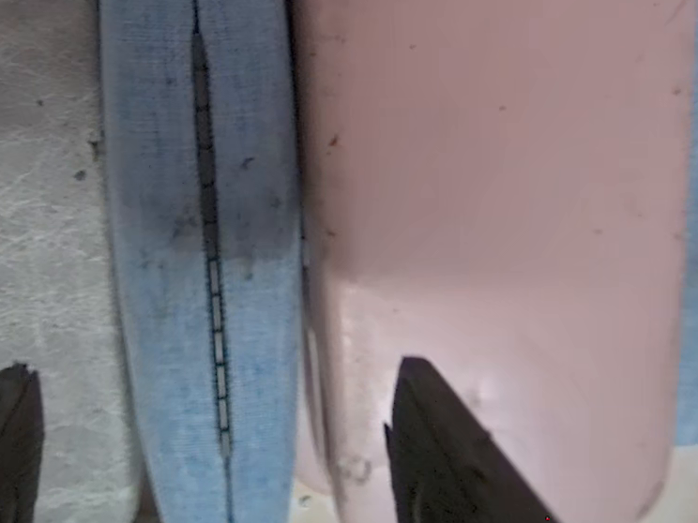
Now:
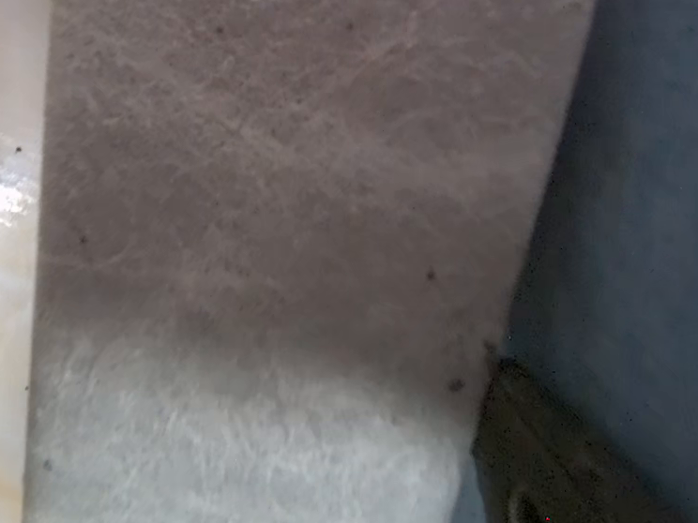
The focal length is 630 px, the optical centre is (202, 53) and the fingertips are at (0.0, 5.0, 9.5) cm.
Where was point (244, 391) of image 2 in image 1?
out of view
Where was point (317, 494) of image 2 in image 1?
[18, 276]
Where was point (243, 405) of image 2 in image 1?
out of view
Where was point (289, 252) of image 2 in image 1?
out of view
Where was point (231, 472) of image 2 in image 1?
out of view
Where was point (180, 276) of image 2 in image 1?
out of view
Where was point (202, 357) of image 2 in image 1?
out of view
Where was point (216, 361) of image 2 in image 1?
out of view
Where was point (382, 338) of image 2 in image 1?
[24, 152]
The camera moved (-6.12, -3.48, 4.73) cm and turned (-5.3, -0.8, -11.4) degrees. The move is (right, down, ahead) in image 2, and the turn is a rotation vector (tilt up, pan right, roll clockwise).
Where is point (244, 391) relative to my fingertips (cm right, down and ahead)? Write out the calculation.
In image 1: out of view, so can't triangulate
Depth ≈ 8.2 cm
Right of the camera ≈ 0.5 cm
Down from the camera ≈ 4.1 cm
From the fingertips = (right, down, depth) − fingertips = (0.5, 4.1, 8.2) − (0.0, 5.0, 9.5) = (0.5, -0.9, -1.3) cm
Between the fingers? maybe
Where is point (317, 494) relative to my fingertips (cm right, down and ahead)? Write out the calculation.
In image 1: (18, 276)
Lens distortion: small
Corrected for the turn = (18, 276) rotated by (5.3, 0.8, 11.4) degrees = (-2, 174)
Shift in y = 174 − 494 = -320 px
Pixels from centre = 174 − 53 = 121 px
Depth = (focal length × move down − pixels from centre × move ahead) ÷ shift = (630 × (-3.48) − 121 × 4.73) ÷ (-320) = (-2192.4 − 572.33) ÷ (-320) = -2764.73 ÷ (-320) = 8.6 cm
Right of the camera ≈ 1.6 cm
Down from the camera ≈ 5.7 cm
From the fingertips = (right, down, depth) − fingertips = (1.6, 5.7, 8.6) − (0.0, 5.0, 9.5) = (1.6, 0.7, -0.9) cm
Between the fingers? yes
